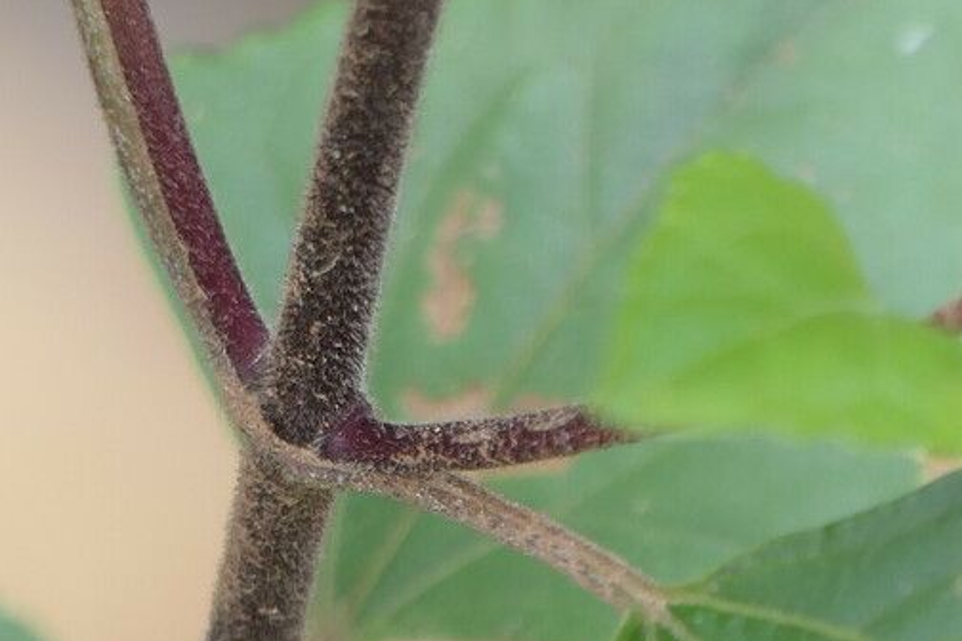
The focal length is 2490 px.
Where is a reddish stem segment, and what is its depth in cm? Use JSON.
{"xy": [466, 441], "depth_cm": 16.8}
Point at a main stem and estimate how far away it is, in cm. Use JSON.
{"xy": [268, 489], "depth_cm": 18.2}
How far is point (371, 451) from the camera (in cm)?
17.4
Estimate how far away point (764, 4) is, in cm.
25.1
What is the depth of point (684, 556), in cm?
23.5
